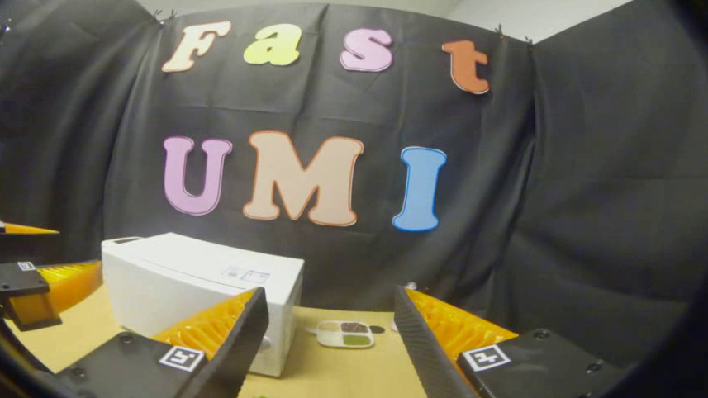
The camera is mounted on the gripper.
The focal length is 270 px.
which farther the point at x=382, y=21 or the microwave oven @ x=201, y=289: point at x=382, y=21
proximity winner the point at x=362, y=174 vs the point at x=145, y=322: point at x=145, y=322
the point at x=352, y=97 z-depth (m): 0.801
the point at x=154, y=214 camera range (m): 0.785
